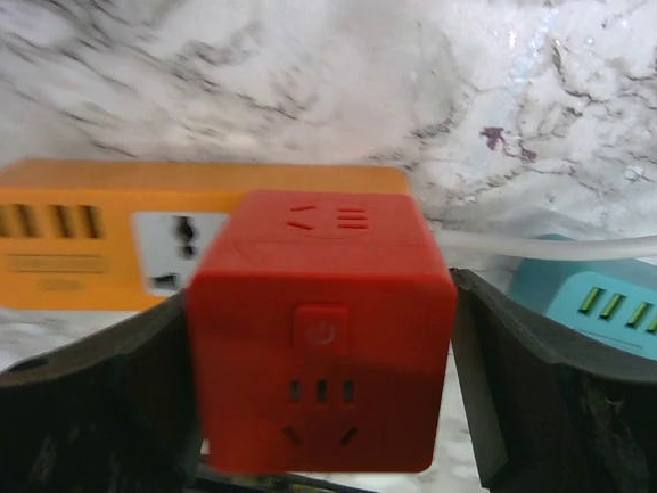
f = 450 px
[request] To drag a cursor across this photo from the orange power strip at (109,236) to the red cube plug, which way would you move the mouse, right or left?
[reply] right
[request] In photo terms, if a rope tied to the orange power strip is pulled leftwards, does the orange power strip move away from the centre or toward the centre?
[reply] away from the centre
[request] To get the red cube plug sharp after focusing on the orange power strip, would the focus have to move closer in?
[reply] yes
